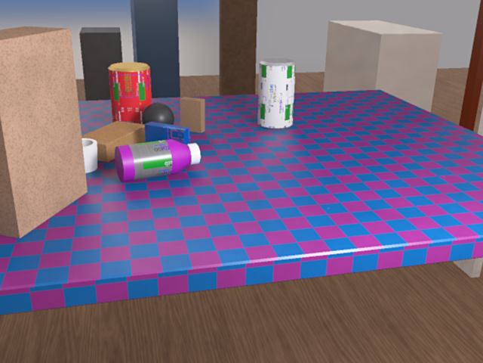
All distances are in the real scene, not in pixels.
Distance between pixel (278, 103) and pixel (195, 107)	151 millimeters
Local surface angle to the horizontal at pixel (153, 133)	90°
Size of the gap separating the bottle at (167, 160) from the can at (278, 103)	233 millimeters
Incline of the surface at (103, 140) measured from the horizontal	1°
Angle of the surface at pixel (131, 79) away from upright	0°
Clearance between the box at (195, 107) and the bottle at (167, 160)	171 millimeters
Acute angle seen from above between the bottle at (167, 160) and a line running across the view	26°
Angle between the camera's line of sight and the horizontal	22°
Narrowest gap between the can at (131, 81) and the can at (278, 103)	200 millimeters
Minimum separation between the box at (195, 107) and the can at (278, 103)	104 millimeters
